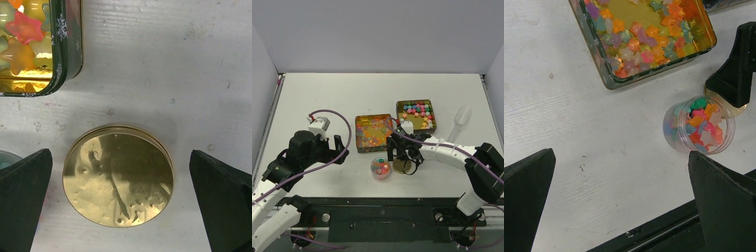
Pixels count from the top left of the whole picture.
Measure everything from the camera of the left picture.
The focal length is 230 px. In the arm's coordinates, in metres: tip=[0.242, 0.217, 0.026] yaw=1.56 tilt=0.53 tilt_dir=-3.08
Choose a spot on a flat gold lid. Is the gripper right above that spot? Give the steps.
Flat gold lid: pixel (118, 176)
Going straight down, the gripper lands at: (121, 148)
Gap right in the picture ≈ -0.002 m
Gap up in the picture ≈ -0.022 m
Picture right, in the arm's axes = (cos(yaw), sin(yaw)) = (cos(1.56), sin(1.56)) = (0.011, 1.000)
Picture up, in the arm's axes = (-sin(yaw), cos(yaw)) = (-1.000, 0.011)
Move = gap right · picture right + gap up · picture up = -0.002 · (0.011, 1.000) + (-0.022) · (-1.000, 0.011) = (0.022, -0.002) m
New position = tip + move = (0.242, 0.217) + (0.022, -0.002) = (0.264, 0.215) m
Length of the move = √(0.022² + (-0.002)²) = 0.022 m
Lined up (within 0.02 m)? 0.022 ≥ 0.02, so no
